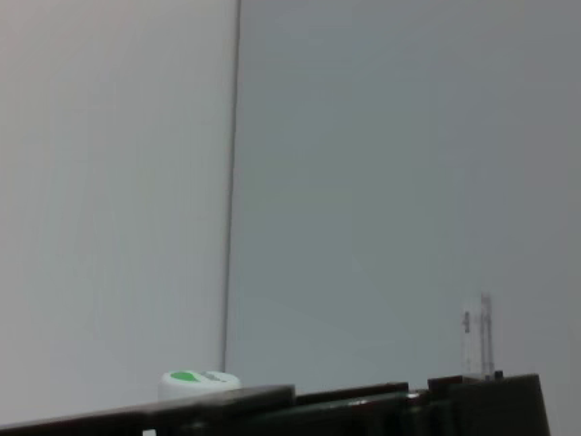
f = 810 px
Work out whether pixel (163, 372) or pixel (407, 41) is the more distant one. Reply in plain English. Answer: Out of pixel (163, 372) and pixel (407, 41), the one further from the camera is pixel (163, 372).
Any idea how far pixel (212, 245) is from pixel (123, 50)? Roughly is fine. Reply in plain English. Answer: The Euclidean distance from pixel (212, 245) to pixel (123, 50) measures 202 millimetres.
Estimate depth: pixel (530, 23). Roughly is fine. Reply in plain English. Answer: Pixel (530, 23) sits 523 millimetres from the camera.
Which is at a greater distance from the camera, pixel (212, 245) or pixel (515, 271)? Reply in plain English. Answer: Of the two, pixel (212, 245) and pixel (515, 271), the farther is pixel (212, 245).
is pixel (485, 168) more distant from the lens than pixel (123, 50) Answer: no
